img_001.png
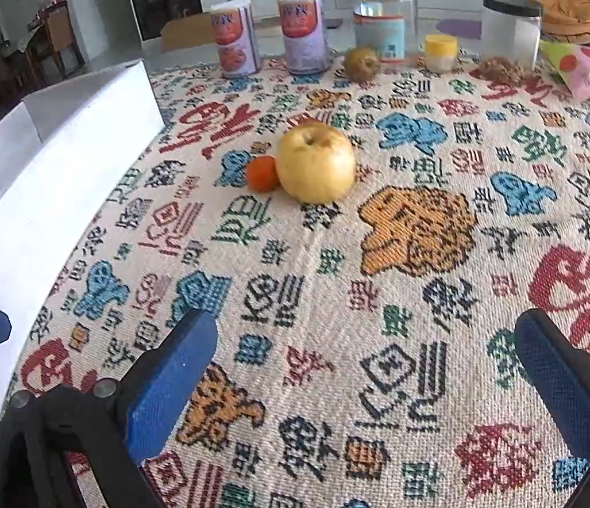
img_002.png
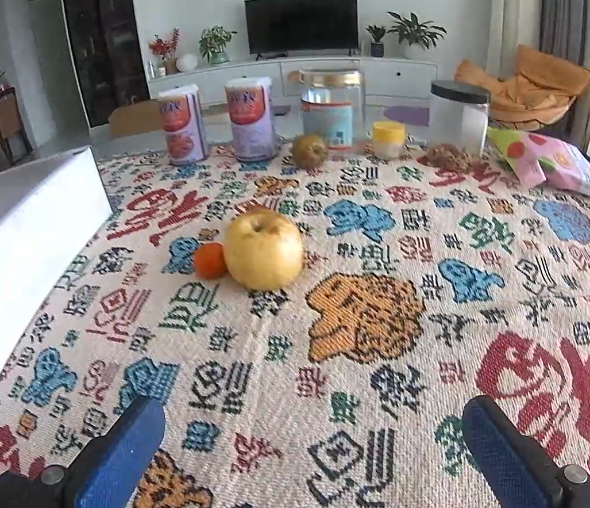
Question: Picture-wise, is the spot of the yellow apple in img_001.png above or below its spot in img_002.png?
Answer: Above

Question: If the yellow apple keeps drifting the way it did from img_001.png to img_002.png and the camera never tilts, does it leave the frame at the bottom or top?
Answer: Bottom

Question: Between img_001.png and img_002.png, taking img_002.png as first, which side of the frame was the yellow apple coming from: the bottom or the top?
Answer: The bottom

